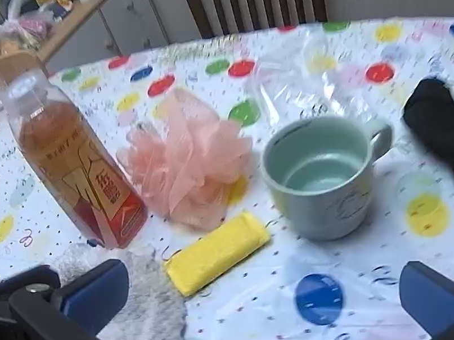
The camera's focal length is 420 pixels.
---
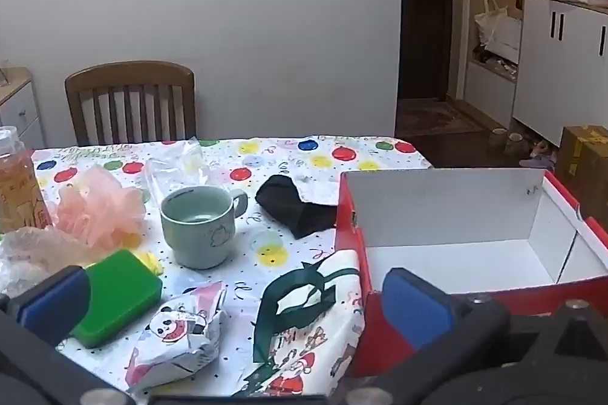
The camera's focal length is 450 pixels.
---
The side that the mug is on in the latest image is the left.
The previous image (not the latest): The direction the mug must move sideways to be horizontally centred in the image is left.
